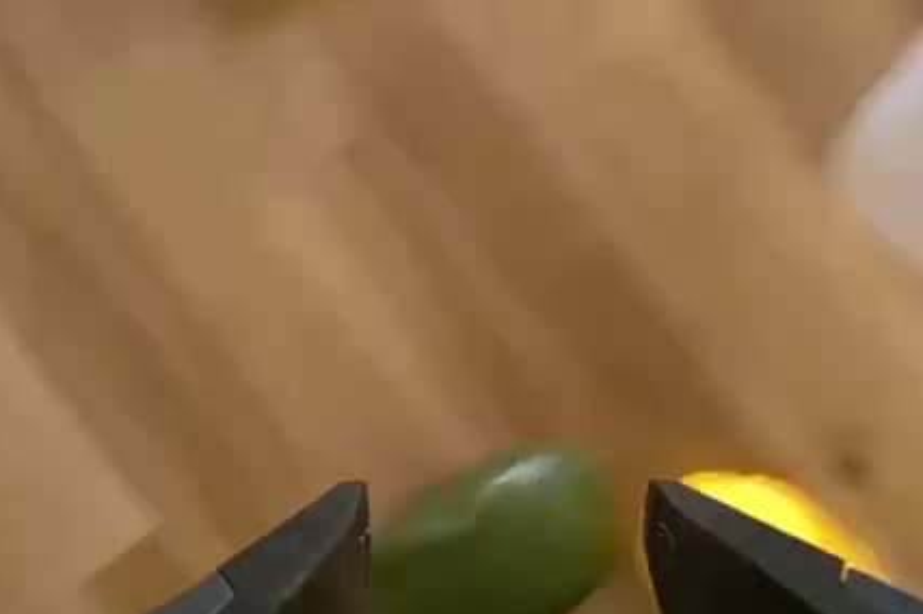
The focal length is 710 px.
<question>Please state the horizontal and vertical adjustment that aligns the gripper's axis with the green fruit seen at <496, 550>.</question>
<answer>Shift it 1 millimeter left and 38 millimeters down.</answer>
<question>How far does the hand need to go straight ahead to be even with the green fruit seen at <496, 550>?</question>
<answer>About 48 millimeters.</answer>
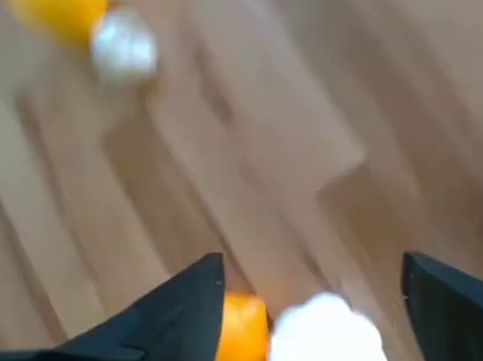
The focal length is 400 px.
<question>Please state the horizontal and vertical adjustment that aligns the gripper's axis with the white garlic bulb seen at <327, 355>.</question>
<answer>Shift it 7 millimeters right and 59 millimeters down.</answer>
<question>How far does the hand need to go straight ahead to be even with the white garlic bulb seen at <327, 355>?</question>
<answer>About 33 millimeters.</answer>
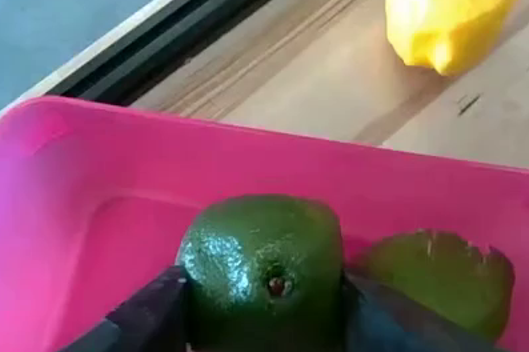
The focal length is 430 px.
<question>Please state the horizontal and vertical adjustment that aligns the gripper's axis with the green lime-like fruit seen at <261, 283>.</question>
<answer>Shift it 2 millimeters left and 11 millimeters up.</answer>
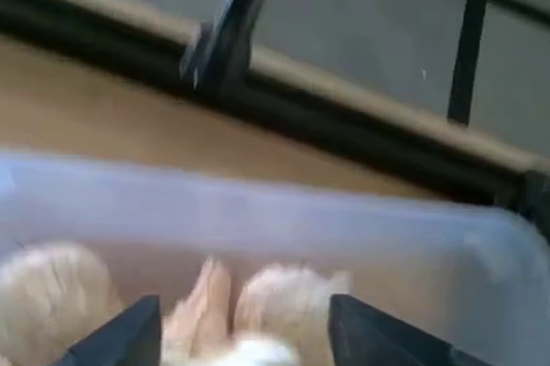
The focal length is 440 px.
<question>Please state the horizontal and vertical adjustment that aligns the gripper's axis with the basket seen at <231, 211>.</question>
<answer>Shift it 4 millimeters left and 14 millimeters up.</answer>
